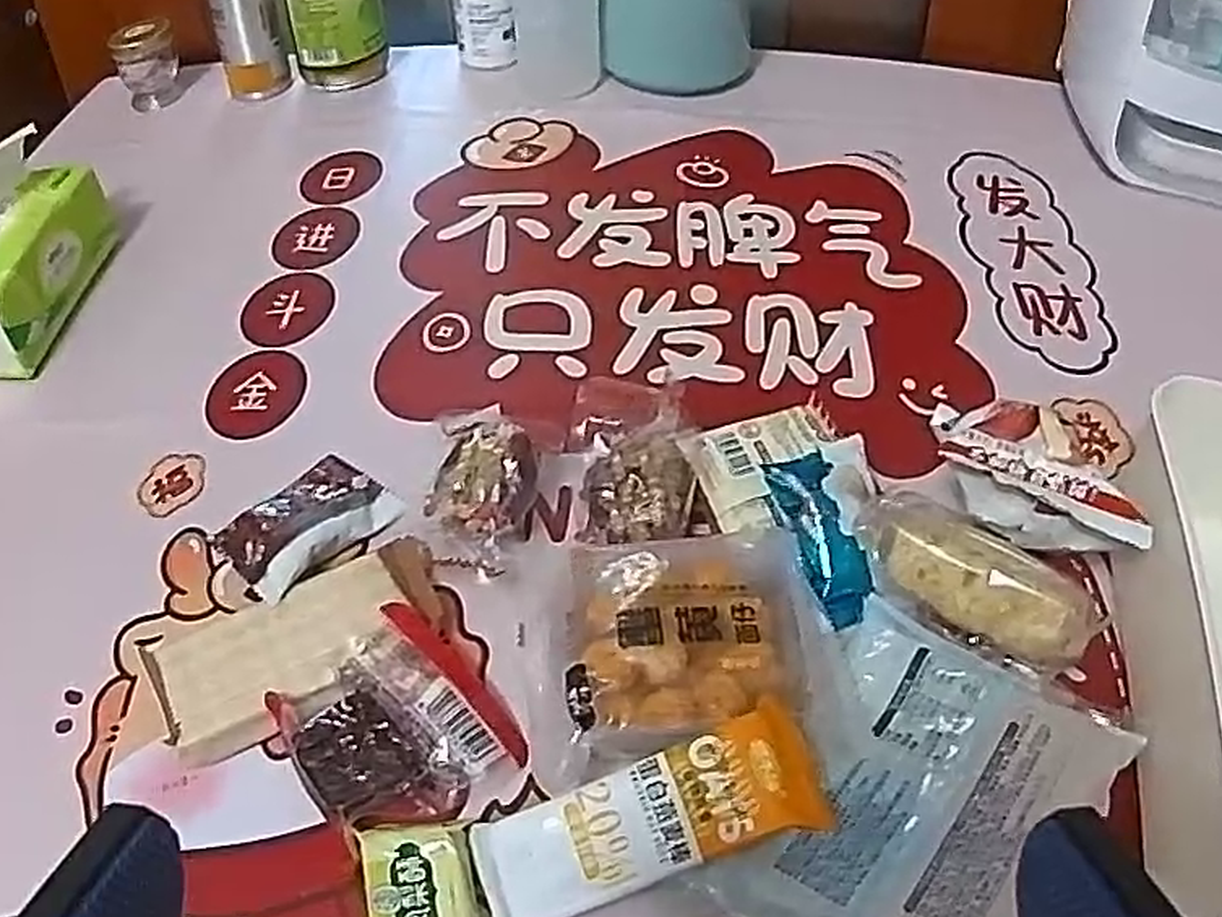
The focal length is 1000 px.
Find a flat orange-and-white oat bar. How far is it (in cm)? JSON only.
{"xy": [671, 823], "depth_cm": 31.7}
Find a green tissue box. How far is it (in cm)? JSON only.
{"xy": [13, 271], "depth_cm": 47.5}
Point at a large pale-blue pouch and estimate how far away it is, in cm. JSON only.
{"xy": [938, 815], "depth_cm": 32.3}
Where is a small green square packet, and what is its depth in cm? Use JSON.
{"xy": [422, 904], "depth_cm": 32.4}
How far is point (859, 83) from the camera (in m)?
0.68
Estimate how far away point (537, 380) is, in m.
0.49
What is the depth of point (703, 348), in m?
0.50
